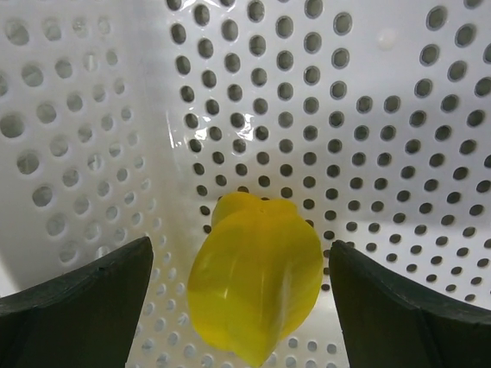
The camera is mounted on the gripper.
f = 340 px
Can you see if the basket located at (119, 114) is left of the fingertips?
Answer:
Yes
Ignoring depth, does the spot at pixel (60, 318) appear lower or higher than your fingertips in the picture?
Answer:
In the picture, the spot at pixel (60, 318) appears lower than the fingertips.
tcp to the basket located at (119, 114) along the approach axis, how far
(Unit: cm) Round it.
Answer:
The basket located at (119, 114): 3 cm.
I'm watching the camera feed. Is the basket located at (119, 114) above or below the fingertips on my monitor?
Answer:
The basket located at (119, 114) appears above the fingertips in the picture.
